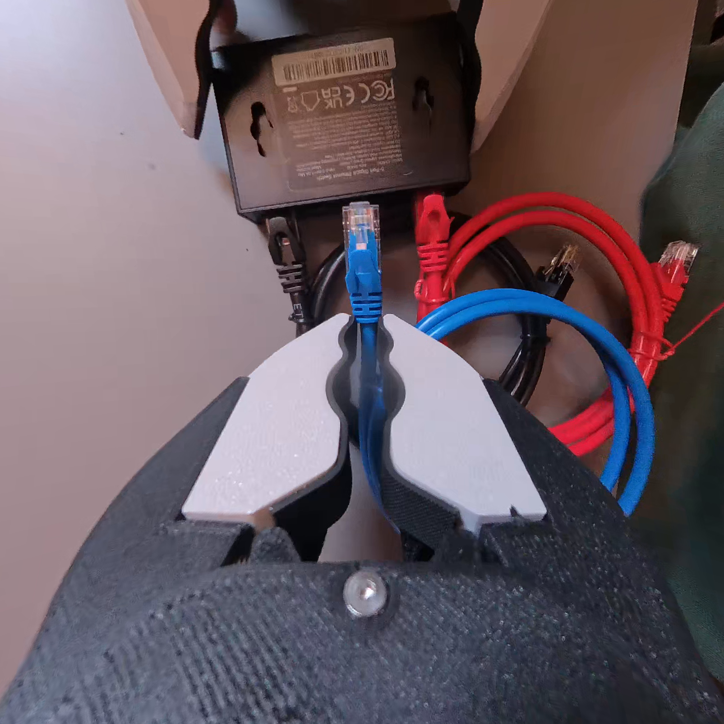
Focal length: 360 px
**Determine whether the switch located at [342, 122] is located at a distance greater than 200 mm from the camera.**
no

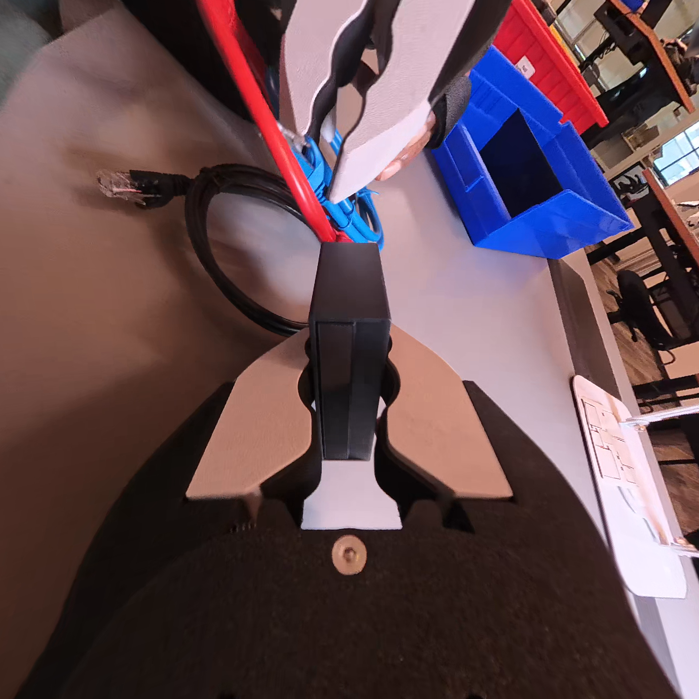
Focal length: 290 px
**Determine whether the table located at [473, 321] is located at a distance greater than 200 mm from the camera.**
yes

